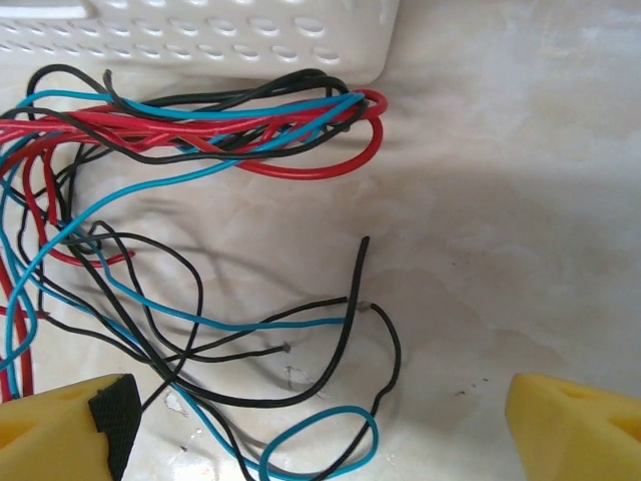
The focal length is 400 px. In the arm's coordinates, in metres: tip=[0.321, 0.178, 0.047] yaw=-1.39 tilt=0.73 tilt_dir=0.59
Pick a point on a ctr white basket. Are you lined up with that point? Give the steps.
Ctr white basket: pixel (263, 39)
Spot straight below the gripper: (360, 375)
Offset right in the picture ≈ -0.021 m
Offset up in the picture ≈ 0.104 m
Picture right, in the arm's axes = (cos(yaw), sin(yaw)) = (cos(-1.39), sin(-1.39)) = (0.180, -0.984)
Picture up, in the arm's axes = (-sin(yaw), cos(yaw)) = (0.984, 0.180)
Move = offset right × picture right + offset up × picture up = -0.021 × (0.180, -0.984) + 0.104 × (0.984, 0.180) = (0.099, 0.039) m
New position = tip + move = (0.321, 0.178) + (0.099, 0.039) = (0.420, 0.217) m
Length of the move = √(0.099² + 0.039²) = 0.106 m
Lined up (within 0.02 m)? 0.106 ≥ 0.02, so no
